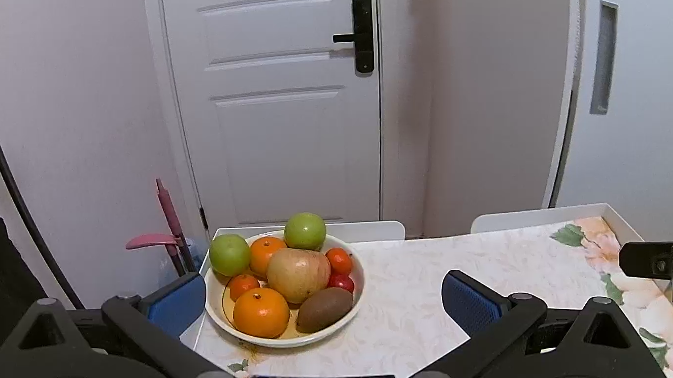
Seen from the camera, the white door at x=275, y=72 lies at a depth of 127 cm.
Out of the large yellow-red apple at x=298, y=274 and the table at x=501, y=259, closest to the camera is the large yellow-red apple.
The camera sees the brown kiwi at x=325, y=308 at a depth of 38 cm.
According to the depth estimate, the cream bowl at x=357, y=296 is 42 cm from the camera.
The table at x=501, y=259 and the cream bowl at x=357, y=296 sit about 23 cm from each other.
